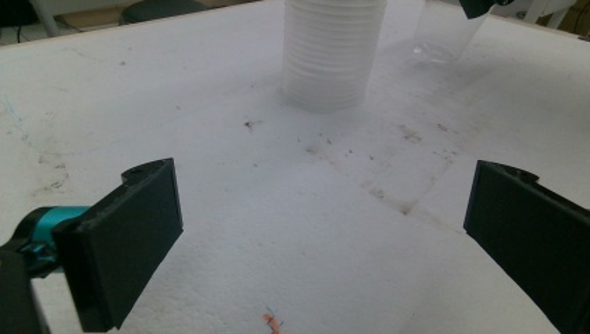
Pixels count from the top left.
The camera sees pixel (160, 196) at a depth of 8.3 centimetres.
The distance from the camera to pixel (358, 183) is 17.9 centimetres.
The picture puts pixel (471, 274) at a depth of 13.8 centimetres.
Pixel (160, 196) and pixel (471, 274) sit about 13.6 centimetres from each other.
